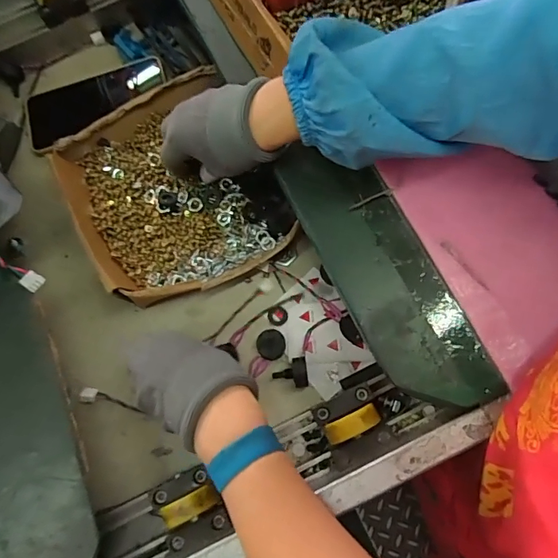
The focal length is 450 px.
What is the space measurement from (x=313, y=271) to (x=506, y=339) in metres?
0.187

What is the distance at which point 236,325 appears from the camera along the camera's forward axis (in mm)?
446

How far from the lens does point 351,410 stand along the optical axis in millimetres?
371

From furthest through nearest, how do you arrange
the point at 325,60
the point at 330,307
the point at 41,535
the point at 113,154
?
the point at 113,154, the point at 330,307, the point at 41,535, the point at 325,60

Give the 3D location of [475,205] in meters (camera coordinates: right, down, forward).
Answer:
(0.164, -0.061, 0.379)

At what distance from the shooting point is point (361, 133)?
30.8cm

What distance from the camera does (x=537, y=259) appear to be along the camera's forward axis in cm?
36.0

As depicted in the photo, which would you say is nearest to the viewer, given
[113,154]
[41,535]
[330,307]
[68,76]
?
[41,535]

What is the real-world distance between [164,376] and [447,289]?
232 millimetres

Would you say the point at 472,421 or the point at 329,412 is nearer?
the point at 472,421

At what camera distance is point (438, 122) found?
318mm

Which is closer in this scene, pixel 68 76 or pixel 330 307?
pixel 330 307

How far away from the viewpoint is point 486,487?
33.6 cm

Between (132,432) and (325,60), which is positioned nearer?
(325,60)

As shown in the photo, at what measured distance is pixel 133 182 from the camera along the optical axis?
0.475 m

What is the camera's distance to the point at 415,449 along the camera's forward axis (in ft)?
1.105

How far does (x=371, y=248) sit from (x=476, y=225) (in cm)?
8.9

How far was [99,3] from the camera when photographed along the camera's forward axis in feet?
1.748

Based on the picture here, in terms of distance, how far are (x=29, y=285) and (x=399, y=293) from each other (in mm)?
297

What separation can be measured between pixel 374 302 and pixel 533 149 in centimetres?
15.4

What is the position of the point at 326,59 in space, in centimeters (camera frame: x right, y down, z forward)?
(3.1, -14.3, 29.5)

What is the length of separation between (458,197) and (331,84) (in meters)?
0.153

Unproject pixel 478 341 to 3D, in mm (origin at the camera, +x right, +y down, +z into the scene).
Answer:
(154, 48, 350)
